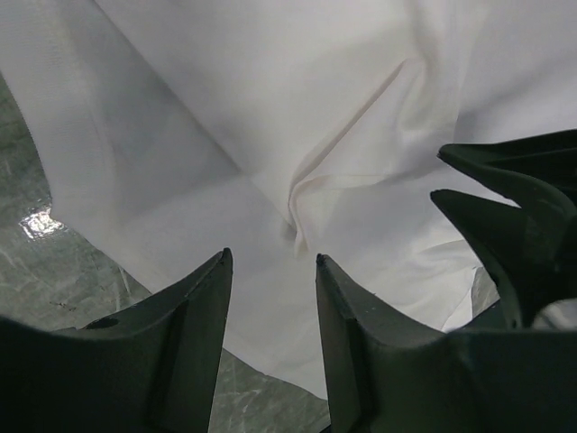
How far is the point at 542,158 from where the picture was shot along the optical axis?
18.7cm

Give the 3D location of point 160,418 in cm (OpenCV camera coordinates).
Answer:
(-2.7, 4.3, 7.5)

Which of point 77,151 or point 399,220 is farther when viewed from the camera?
point 399,220

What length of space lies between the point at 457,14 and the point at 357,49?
8.1cm

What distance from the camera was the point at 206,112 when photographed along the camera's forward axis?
17.6 cm

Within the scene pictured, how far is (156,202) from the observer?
182 mm

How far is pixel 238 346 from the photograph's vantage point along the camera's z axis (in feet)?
0.83

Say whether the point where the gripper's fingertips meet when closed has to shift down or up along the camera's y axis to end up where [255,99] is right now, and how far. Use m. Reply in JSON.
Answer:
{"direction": "up", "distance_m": 0.080}

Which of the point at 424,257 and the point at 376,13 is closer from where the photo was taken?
the point at 376,13

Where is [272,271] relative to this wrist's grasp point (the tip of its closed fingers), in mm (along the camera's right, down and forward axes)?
(-4, 18, 90)

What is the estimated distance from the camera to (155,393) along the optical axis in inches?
2.63

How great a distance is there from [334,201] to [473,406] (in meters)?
0.21

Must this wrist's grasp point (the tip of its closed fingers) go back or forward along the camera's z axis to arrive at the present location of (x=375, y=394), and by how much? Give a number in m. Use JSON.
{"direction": "back", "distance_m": 0.092}

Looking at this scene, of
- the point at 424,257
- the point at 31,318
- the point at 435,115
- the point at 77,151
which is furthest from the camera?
the point at 424,257

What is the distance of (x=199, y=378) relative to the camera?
0.10 metres

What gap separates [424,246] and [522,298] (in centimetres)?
14.1

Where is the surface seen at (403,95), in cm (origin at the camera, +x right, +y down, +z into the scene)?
(7.6, -8.1, 23.0)

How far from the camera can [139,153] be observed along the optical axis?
16.9 centimetres

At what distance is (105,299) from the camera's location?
0.19 metres

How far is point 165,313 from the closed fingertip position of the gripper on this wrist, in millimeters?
71

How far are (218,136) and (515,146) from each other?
17.4 cm

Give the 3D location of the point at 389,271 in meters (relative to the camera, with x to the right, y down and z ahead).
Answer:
(0.087, 0.044, 0.300)

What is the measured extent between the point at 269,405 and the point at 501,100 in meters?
0.32

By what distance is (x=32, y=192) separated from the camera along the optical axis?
0.508 feet

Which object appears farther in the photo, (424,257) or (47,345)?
(424,257)

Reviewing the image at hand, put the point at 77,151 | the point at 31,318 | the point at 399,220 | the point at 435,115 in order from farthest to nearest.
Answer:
the point at 399,220
the point at 435,115
the point at 31,318
the point at 77,151

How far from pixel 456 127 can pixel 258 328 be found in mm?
212
